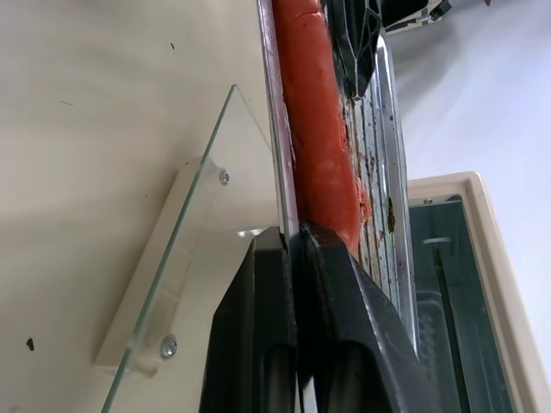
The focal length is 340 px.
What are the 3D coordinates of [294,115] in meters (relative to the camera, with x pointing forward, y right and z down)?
(0.096, 0.007, -0.025)

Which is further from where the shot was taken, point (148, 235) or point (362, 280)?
point (148, 235)

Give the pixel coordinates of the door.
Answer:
[207, 249]

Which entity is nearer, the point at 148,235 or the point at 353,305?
the point at 353,305

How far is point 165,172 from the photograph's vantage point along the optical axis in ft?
0.70

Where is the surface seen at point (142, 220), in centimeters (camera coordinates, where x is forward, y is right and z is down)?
(18.9, -7.2, 0.8)

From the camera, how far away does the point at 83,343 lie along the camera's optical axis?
145mm

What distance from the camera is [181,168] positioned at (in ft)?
0.74

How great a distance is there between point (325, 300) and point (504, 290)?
19.7 centimetres

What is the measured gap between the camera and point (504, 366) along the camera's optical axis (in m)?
0.19

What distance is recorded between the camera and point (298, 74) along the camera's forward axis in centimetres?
9.5

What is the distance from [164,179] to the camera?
21.0 cm

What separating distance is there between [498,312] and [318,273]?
192mm

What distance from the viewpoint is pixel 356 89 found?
14.3 centimetres

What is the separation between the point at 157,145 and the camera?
20.9 cm

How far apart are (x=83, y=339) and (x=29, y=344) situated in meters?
0.02

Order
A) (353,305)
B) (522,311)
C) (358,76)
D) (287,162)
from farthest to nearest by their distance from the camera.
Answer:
1. (522,311)
2. (358,76)
3. (287,162)
4. (353,305)
